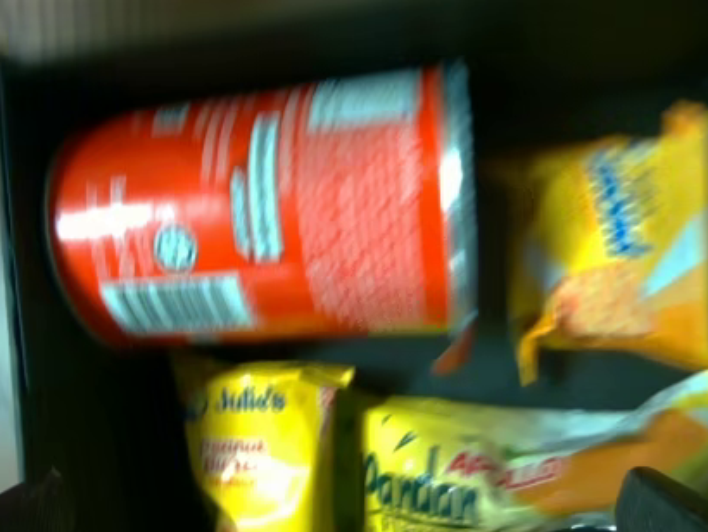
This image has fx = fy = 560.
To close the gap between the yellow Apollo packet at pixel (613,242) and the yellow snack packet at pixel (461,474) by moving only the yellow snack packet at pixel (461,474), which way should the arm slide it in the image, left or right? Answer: right
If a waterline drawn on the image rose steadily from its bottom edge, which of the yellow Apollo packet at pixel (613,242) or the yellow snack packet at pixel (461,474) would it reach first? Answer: the yellow snack packet
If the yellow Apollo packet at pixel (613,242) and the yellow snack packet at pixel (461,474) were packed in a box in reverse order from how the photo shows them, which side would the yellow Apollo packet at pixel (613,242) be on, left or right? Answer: left
